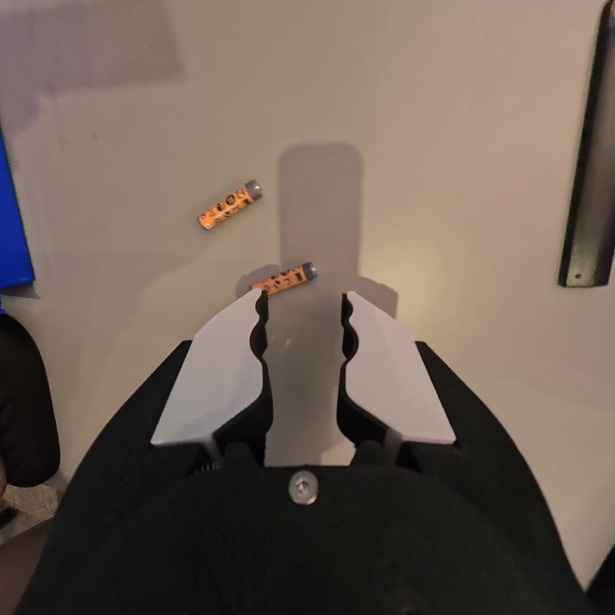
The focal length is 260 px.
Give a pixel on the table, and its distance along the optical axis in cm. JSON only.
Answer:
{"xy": [432, 166], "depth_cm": 13.8}

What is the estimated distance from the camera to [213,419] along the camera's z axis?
67 millimetres

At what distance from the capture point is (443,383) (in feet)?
0.25

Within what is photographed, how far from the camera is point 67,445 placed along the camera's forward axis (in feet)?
0.83

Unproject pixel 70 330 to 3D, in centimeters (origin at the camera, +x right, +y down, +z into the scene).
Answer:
(-19.8, 1.9, 21.6)

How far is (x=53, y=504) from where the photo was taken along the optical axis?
1.43m

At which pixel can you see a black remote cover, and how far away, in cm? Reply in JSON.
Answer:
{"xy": [589, 159], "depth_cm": 12.3}

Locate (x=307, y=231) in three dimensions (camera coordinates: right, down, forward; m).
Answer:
(0.000, -0.047, 0.160)

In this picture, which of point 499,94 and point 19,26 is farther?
point 19,26

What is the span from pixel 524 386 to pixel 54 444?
0.40 meters

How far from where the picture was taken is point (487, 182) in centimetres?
13.5

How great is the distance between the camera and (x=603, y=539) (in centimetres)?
17.0

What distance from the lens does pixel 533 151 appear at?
0.13 meters

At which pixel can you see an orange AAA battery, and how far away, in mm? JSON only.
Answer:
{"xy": [284, 278], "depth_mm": 158}

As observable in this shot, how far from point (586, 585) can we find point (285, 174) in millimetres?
345

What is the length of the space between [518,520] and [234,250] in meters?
0.17

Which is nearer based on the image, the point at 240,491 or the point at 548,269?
the point at 240,491

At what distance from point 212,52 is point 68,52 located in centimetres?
9.8

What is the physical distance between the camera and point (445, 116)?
0.433 ft

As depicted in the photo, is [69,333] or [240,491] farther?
[69,333]
